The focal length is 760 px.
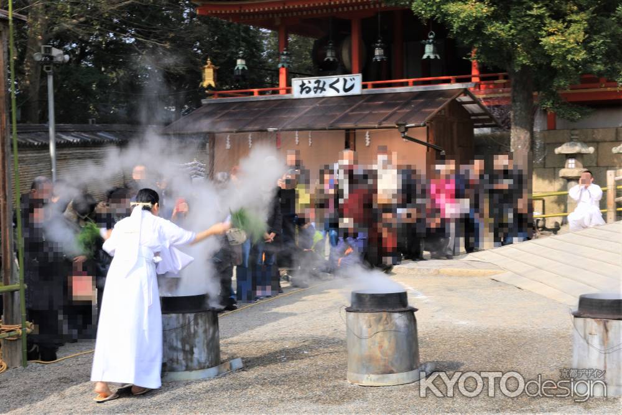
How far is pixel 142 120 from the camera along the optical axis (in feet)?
82.8

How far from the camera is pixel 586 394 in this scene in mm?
5340

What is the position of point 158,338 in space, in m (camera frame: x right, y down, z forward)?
(-1.21, 1.04, 6.04)

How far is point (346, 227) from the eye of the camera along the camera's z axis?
34.8 ft

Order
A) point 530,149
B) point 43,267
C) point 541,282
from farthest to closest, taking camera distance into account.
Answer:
point 530,149
point 541,282
point 43,267

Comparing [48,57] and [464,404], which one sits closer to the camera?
[464,404]

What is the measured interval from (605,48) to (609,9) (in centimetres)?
102

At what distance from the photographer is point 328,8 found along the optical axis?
19.8 m

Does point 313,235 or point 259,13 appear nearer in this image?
point 313,235

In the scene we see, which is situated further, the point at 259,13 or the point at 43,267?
the point at 259,13

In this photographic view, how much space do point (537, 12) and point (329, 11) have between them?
7.30 m

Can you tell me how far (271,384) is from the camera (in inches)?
239

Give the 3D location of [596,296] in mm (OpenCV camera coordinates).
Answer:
(2106, 655, 5598)

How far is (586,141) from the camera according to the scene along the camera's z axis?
17609 mm

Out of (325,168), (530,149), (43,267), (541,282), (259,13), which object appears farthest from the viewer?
(259,13)

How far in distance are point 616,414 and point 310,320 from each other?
4.13 meters

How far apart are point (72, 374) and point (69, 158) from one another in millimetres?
14219

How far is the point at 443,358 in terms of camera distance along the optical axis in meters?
6.52

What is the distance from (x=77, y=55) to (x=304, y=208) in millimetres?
15579

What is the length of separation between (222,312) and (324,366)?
9.73 feet

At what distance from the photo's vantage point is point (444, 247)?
1240cm

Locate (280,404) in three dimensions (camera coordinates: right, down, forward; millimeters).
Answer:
(-224, 1432, 5520)

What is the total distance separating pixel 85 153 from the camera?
67.7 feet
